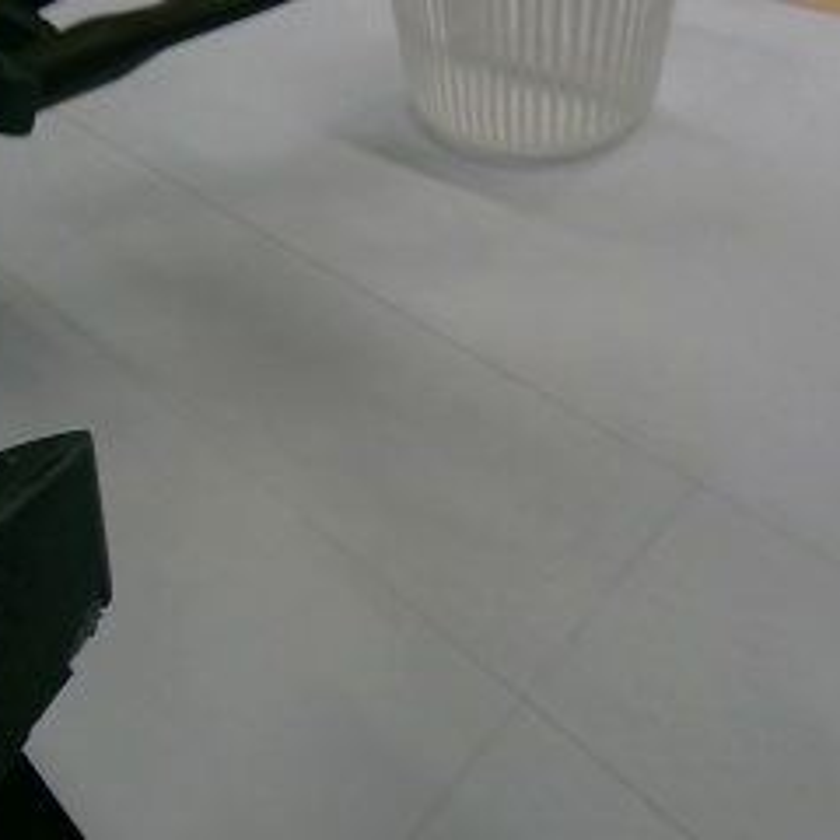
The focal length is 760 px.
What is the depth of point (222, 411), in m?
0.296
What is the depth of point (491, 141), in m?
0.359
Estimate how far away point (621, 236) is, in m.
0.326
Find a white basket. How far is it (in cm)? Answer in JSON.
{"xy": [530, 71], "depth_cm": 32.3}
